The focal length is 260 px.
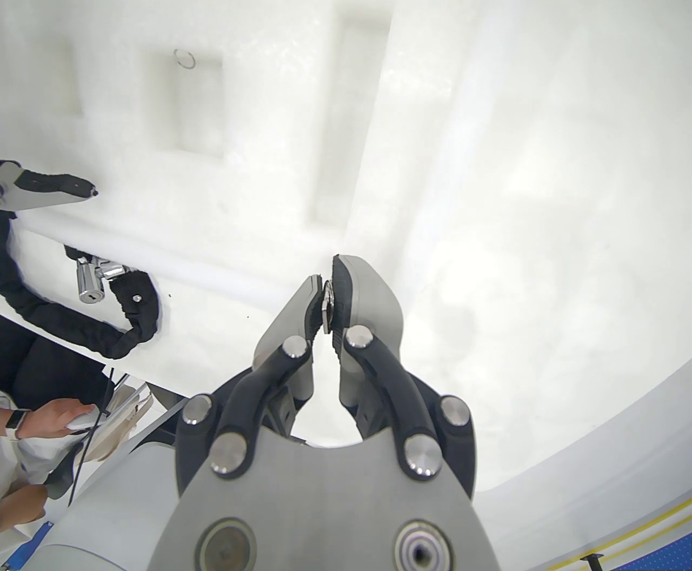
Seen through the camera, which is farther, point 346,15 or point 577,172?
point 577,172

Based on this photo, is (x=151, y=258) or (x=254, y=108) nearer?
(x=254, y=108)

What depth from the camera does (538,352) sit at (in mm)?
226

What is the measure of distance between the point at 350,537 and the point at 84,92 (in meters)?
0.266

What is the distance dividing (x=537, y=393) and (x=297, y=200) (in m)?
0.303

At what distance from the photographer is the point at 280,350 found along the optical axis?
8.4cm

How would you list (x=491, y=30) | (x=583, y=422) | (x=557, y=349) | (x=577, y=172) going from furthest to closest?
1. (x=583, y=422)
2. (x=557, y=349)
3. (x=577, y=172)
4. (x=491, y=30)

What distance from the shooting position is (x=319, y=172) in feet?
0.582

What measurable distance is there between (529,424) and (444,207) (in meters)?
0.282

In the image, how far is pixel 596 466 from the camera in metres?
1.161

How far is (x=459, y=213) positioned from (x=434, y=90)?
0.257ft

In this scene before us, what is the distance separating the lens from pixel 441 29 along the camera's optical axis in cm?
12.8

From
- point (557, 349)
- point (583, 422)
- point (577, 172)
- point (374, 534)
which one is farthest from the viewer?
point (583, 422)

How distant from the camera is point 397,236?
193mm

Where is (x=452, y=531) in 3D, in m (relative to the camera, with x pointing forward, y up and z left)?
(0.049, -0.052, -0.025)

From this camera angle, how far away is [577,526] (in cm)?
145.7

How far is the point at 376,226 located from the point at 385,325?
0.379 feet

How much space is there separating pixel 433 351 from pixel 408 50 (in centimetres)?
23.2

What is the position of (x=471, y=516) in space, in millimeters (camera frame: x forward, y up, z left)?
(51, -51, -30)

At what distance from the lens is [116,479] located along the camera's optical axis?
1.214 ft

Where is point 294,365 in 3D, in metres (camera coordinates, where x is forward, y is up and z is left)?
(0.080, -0.027, 0.012)

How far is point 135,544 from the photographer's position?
0.305m

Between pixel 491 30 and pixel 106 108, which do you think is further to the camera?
pixel 106 108
